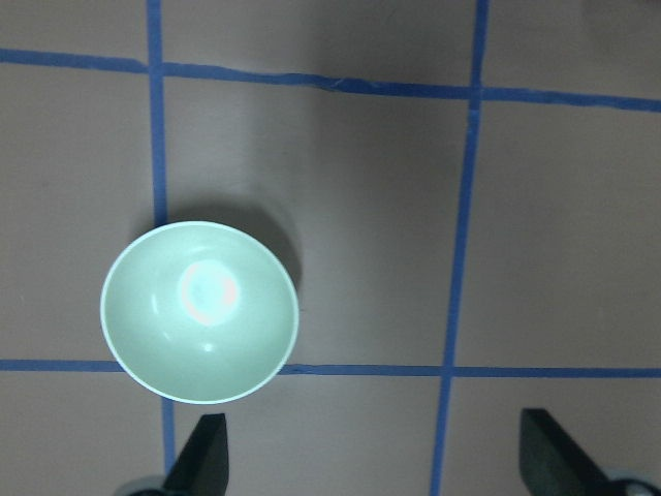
<question>Is the green bowl at pixel (200, 304) less than 60 cm away from the gripper tips or not?
[a] No
[b] Yes</question>
<answer>[b] Yes</answer>
